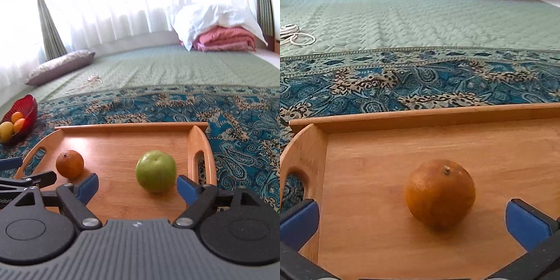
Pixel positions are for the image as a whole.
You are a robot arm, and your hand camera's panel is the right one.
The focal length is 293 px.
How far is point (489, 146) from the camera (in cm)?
30.2
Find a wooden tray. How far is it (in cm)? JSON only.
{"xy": [494, 118], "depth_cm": 33.6}
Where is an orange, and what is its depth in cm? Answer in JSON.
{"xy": [439, 193], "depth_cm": 19.8}
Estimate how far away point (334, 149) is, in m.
0.294
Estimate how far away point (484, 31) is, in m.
0.698
